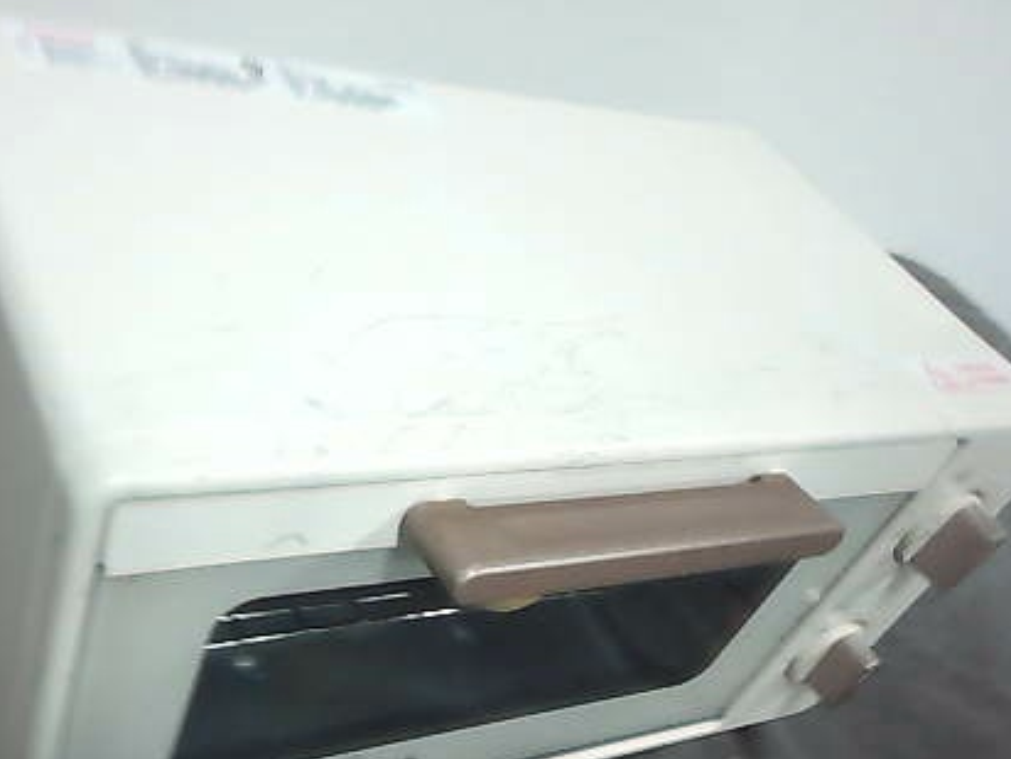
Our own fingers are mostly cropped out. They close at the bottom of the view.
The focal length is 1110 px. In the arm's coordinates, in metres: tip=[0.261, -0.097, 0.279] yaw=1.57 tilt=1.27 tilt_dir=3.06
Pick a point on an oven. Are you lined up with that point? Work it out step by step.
Oven: pixel (418, 357)
Going straight down, the gripper lands: below the image
Offset right in the image ≈ 0.020 m
Offset up in the image ≈ 0.175 m
Image right, in the arm's axes = (cos(yaw), sin(yaw)) = (cos(1.57), sin(1.57)) = (0.001, 1.000)
Image up, in the arm's axes = (-sin(yaw), cos(yaw)) = (-1.000, 0.001)
Move = offset right × image right + offset up × image up = 0.020 × (0.001, 1.000) + 0.175 × (-1.000, 0.001) = (-0.175, 0.020) m
Target = tip + move = (0.261, -0.097) + (-0.175, 0.020) = (0.086, -0.077) m
Distance to move = √((-0.175)² + 0.020²) = 0.176 m
Lined up (within 0.02 m)? 0.176 ≥ 0.02, so no
